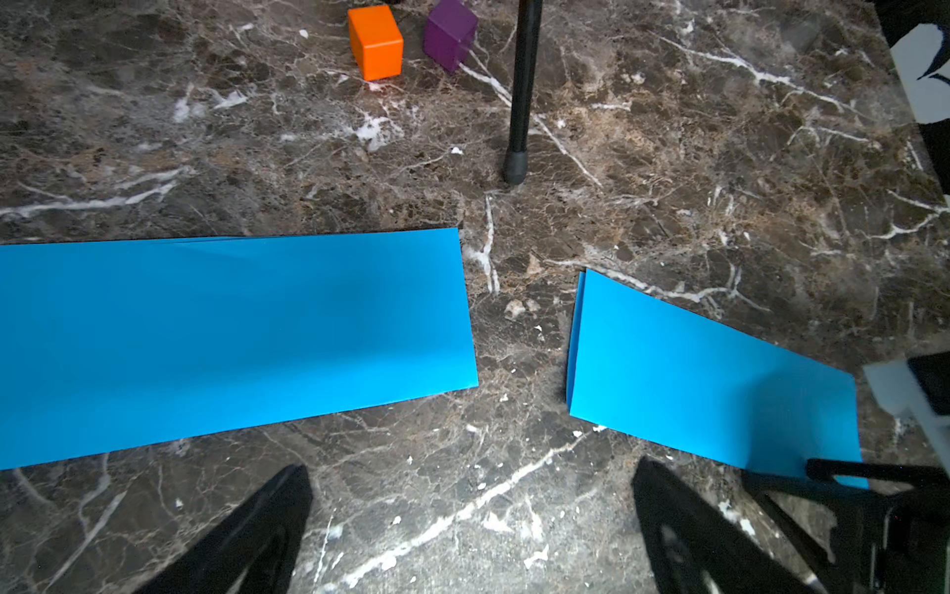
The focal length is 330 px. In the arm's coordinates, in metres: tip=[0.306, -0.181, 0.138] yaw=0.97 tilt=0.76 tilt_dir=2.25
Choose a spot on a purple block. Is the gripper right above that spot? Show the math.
Purple block: at (449, 32)
Going straight down, the gripper lands at: (415, 423)
Error right in the image ≈ 0.012 m
Error up in the image ≈ 0.257 m
Image right, in the arm's axes = (cos(yaw), sin(yaw)) = (cos(0.97), sin(0.97)) = (0.565, 0.825)
Image up, in the arm's axes = (-sin(yaw), cos(yaw)) = (-0.825, 0.565)
Move = error right × image right + error up × image up = 0.012 × (0.565, 0.825) + 0.257 × (-0.825, 0.565) = (-0.205, 0.155) m
Goal = tip + move = (0.306, -0.181) + (-0.205, 0.155) = (0.101, -0.026) m
Distance to move = √((-0.205)² + 0.155²) = 0.257 m
Lined up (within 0.02 m)? 0.257 ≥ 0.02, so no
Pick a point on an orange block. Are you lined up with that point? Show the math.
Orange block: at (375, 40)
Going straight down, the gripper lands at: (415, 423)
Error right in the image ≈ -0.039 m
Error up in the image ≈ 0.236 m
Image right, in the arm's axes = (cos(yaw), sin(yaw)) = (cos(0.97), sin(0.97)) = (0.565, 0.825)
Image up, in the arm's axes = (-sin(yaw), cos(yaw)) = (-0.825, 0.565)
Move = error right × image right + error up × image up = -0.039 × (0.565, 0.825) + 0.236 × (-0.825, 0.565) = (-0.217, 0.101) m
Goal = tip + move = (0.306, -0.181) + (-0.217, 0.101) = (0.089, -0.080) m
Distance to move = √((-0.217)² + 0.101²) = 0.239 m
Lined up (within 0.02 m)? 0.239 ≥ 0.02, so no
